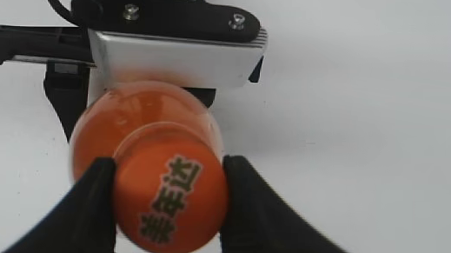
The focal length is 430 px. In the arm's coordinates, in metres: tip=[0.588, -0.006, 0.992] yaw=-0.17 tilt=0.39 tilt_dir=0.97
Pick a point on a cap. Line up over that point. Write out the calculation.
Cap: at (170, 203)
Going straight down, the gripper lands at: (170, 188)
Error right in the picture: about -0.003 m
Error up in the picture: about 0.001 m
Picture right, in the arm's axes = (cos(yaw), sin(yaw)) = (cos(-0.17), sin(-0.17)) = (0.986, -0.169)
Picture up, in the arm's axes = (-sin(yaw), cos(yaw)) = (0.169, 0.986)
Move = error right * picture right + error up * picture up = -0.003 * (0.986, -0.169) + 0.001 * (0.169, 0.986) = (-0.003, 0.001) m
Goal = tip + move = (0.588, -0.006) + (-0.003, 0.001) = (0.585, -0.005) m
Length of the move = sqrt((-0.003)^2 + 0.001^2) = 0.003 m
Lined up already (within 0.02 m)? 0.003 < 0.02, so yes
